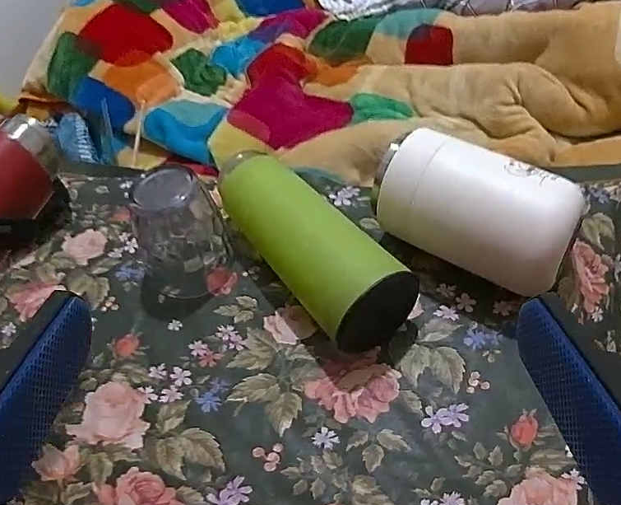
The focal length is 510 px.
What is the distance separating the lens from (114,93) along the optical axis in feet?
2.372

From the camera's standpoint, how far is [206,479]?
0.287m

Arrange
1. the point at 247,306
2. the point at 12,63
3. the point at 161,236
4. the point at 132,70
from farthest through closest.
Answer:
the point at 12,63
the point at 132,70
the point at 247,306
the point at 161,236

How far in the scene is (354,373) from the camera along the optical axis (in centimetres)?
32.6

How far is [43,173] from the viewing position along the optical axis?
0.855 feet

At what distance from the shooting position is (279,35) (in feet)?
2.781

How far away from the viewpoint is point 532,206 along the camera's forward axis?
0.293m

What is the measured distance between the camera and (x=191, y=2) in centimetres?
90.9

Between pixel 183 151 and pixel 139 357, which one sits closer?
pixel 139 357

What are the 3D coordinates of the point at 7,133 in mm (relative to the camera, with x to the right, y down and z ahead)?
(-171, -61, 246)

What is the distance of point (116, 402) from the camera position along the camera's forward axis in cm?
32.7

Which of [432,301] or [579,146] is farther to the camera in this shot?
[579,146]

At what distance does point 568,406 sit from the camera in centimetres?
9.3

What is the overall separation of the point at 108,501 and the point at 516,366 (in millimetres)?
272

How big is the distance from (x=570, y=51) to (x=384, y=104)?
280 mm

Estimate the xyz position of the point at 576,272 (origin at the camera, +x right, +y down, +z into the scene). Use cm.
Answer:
(20.9, 2.3, 36.6)

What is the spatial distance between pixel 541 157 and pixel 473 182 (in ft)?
1.047

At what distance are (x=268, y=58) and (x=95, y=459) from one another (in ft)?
2.124

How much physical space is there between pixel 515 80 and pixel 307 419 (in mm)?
533

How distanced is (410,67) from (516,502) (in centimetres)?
63.5

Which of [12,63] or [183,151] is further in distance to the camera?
[12,63]

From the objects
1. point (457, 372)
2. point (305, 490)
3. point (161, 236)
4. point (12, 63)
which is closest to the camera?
point (305, 490)

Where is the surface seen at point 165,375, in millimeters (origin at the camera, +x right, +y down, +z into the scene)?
(-99, 88, 339)
